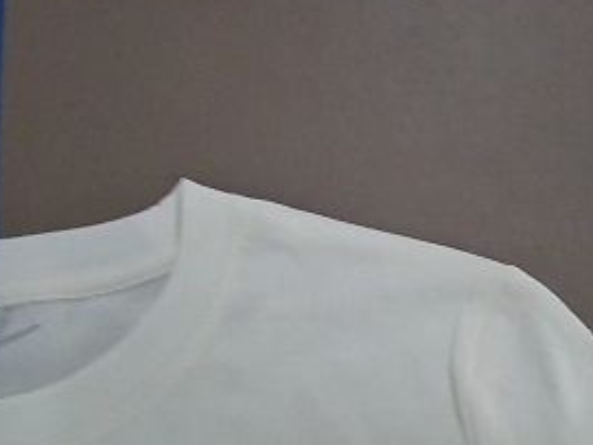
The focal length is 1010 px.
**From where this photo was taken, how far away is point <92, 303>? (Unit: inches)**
I'd say 15.5in.

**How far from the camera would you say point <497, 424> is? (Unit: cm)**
Roughly 38.4cm from the viewpoint.

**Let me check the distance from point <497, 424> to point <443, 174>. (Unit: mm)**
About 106mm apart.

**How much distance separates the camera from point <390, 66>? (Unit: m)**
It's roughly 0.441m from the lens.

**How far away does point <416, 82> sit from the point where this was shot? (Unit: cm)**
Approximately 43.9cm.

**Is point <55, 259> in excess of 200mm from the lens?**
Yes

